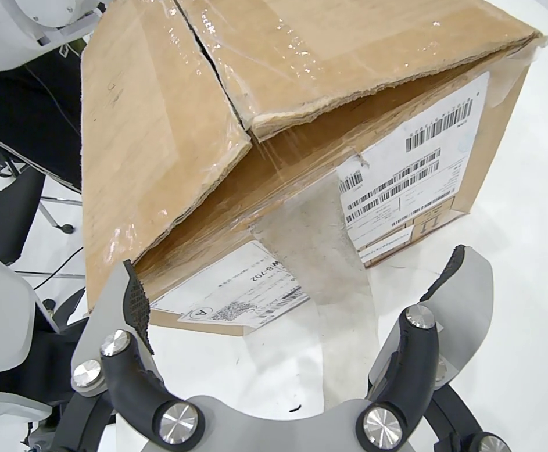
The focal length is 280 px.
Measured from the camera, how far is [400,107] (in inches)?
4.20

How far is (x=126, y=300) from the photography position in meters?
0.098

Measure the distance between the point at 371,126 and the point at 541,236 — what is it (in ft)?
0.631

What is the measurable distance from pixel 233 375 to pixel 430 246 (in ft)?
0.687

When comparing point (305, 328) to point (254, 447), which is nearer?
point (254, 447)

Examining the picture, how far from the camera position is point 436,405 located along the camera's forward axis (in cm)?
7.3

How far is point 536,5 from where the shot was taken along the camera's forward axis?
10.40 inches

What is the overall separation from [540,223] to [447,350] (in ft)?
0.662

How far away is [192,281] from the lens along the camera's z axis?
0.505 feet

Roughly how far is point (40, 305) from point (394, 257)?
65.2 centimetres

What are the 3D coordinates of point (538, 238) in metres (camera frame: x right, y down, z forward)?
(0.203, 0.009, 0.192)

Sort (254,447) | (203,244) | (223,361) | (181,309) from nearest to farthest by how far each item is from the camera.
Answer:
(254,447)
(203,244)
(181,309)
(223,361)

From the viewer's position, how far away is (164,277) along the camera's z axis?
143mm

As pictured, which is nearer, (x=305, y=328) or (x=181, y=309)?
(x=181, y=309)

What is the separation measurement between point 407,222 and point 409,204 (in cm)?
2.5

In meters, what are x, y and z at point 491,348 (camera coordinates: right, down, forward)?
(0.155, 0.088, 0.180)

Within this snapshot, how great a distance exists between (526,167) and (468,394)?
0.624ft

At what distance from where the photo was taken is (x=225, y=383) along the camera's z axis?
0.254m

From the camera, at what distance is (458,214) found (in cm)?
21.5

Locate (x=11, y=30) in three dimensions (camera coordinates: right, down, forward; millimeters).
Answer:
(-308, -229, 319)

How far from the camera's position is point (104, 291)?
0.102m

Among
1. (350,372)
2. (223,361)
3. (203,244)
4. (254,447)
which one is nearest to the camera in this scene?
(254,447)

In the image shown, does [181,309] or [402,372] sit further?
[181,309]
